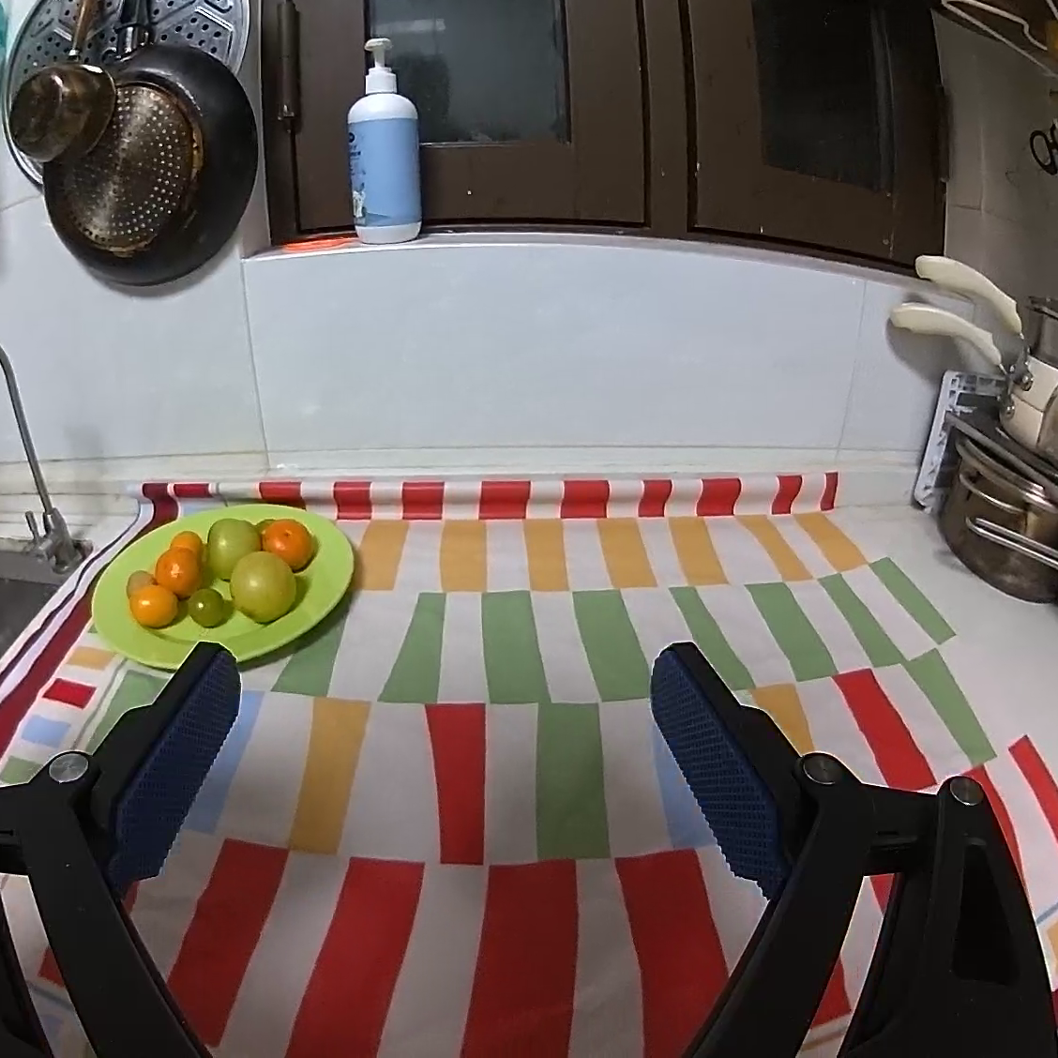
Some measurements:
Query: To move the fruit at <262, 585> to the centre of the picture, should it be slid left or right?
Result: Right.
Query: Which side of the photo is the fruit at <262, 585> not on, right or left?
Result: Right.
